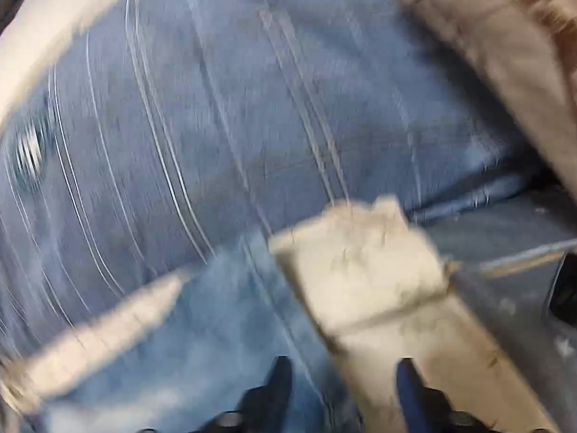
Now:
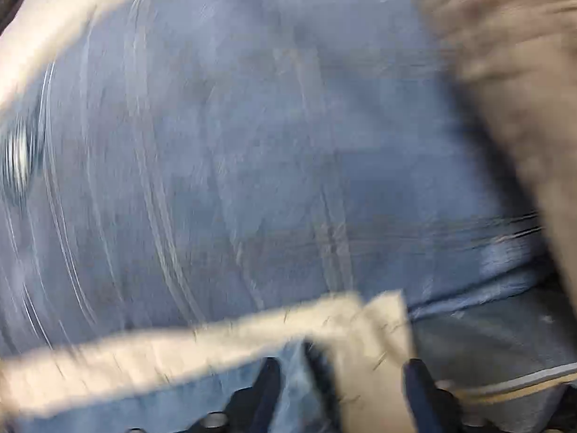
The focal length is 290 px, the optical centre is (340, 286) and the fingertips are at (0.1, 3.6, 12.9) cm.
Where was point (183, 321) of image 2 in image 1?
[198, 255]
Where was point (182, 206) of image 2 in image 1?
[190, 150]
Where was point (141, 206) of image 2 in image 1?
[152, 158]
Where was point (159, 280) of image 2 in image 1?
[173, 221]
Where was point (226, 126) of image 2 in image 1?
[223, 78]
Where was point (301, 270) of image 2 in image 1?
[302, 185]
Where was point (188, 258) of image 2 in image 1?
[198, 194]
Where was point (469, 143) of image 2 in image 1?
[436, 65]
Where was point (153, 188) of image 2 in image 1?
[164, 139]
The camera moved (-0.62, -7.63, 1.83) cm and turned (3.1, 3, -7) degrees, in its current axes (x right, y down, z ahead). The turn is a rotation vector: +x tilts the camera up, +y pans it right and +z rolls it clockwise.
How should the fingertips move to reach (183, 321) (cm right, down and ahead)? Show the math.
In image 1: (198, 255)
Lens distortion: too large to triangulate
Estimated depth ~ 28.6 cm
Right of the camera ~ -17.3 cm
Down from the camera ~ 3.8 cm
Offset = (right, down, depth) - fingertips = (-17.3, 3.8, 28.6) - (0.1, 3.6, 12.9) = (-17.4, 0.2, 15.7) cm
Would the fingertips close on that exact spot? no
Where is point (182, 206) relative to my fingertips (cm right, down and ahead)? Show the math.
In image 1: (190, 150)
Lens distortion: too large to triangulate
Estimated depth ~ 23.5 cm
Right of the camera ~ -14.8 cm
Down from the camera ~ -7.5 cm
Offset = (right, down, depth) - fingertips = (-14.8, -7.5, 23.5) - (0.1, 3.6, 12.9) = (-14.9, -11.1, 10.6) cm
Would the fingertips close on that exact spot? no
